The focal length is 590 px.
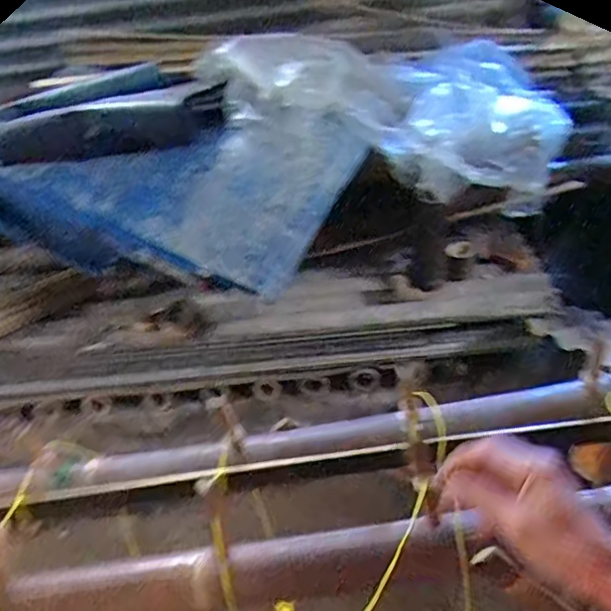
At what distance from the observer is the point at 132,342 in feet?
5.075

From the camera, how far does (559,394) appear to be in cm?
60.8

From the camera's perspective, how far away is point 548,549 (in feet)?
1.203

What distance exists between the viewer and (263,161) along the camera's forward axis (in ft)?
3.897

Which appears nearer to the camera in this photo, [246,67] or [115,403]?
[246,67]

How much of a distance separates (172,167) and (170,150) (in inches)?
1.29

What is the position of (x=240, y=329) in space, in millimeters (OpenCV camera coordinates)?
(-161, 60, 1464)

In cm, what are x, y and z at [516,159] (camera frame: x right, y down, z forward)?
(43.9, -30.5, 123.3)

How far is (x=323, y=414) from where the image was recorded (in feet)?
5.316

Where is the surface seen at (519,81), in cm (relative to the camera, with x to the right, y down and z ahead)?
(46.1, -48.3, 127.8)

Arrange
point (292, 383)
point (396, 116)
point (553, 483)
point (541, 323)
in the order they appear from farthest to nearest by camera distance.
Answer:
point (292, 383)
point (541, 323)
point (396, 116)
point (553, 483)

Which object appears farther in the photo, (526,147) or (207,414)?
(207,414)

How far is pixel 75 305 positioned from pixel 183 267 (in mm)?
471

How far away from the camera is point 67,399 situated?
1.600 metres

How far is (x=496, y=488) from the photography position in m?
0.394

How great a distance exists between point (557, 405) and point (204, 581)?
387 mm

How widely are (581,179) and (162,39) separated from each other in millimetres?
1040

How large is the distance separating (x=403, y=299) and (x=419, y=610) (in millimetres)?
689

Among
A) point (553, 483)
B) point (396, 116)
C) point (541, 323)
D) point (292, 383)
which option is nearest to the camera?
point (553, 483)

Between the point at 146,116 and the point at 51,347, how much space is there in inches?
29.18

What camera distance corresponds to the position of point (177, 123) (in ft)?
3.789

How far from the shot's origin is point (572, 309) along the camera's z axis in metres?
1.472

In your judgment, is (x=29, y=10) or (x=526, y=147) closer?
(x=526, y=147)
